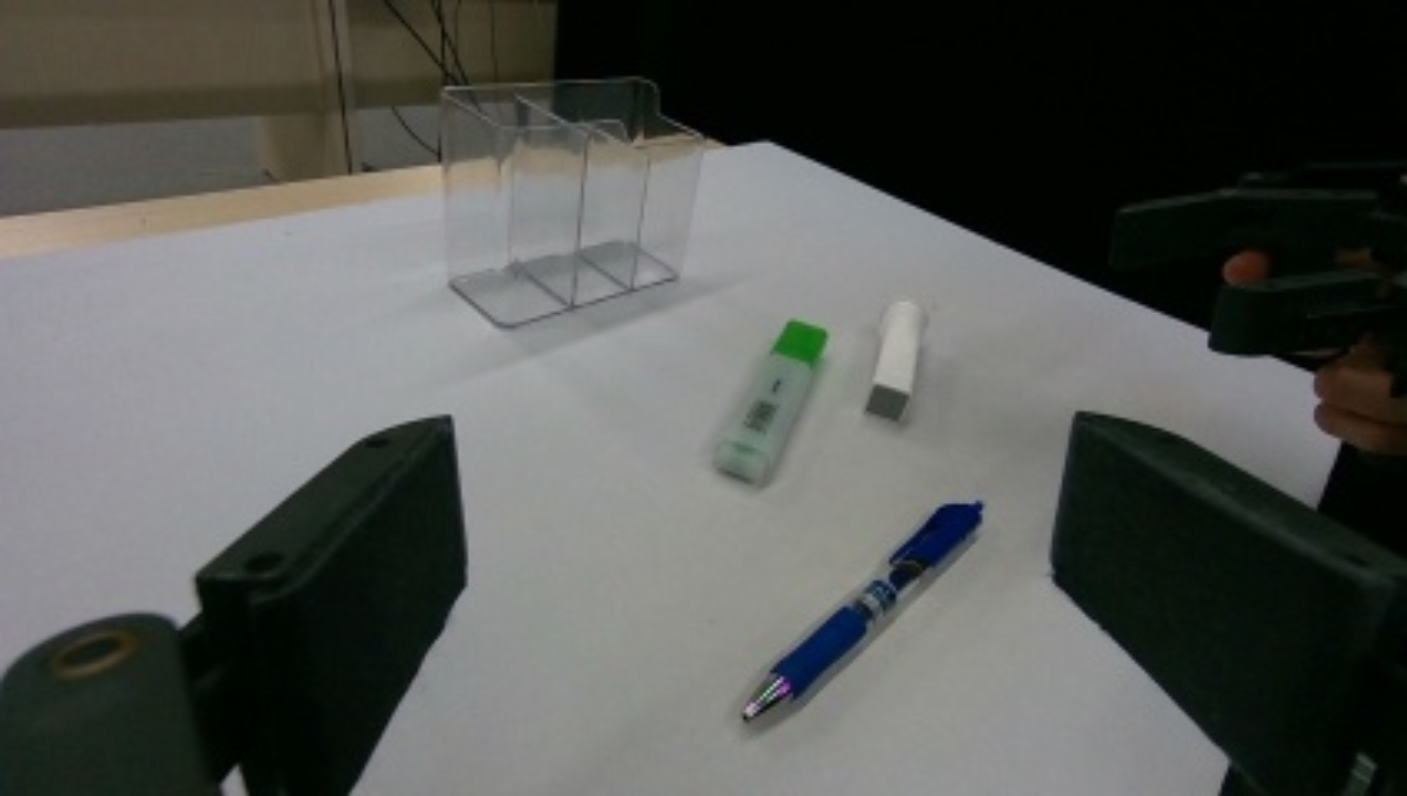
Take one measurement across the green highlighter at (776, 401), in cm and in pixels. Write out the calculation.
Physical span ≈ 2.4 cm
Edge pixels: (752, 390), (799, 413)
Apparent span = √((799 - 752)² + (413 - 390)²) = 52 px
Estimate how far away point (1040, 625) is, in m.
0.264
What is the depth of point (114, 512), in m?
0.234
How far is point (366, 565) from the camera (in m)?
0.074
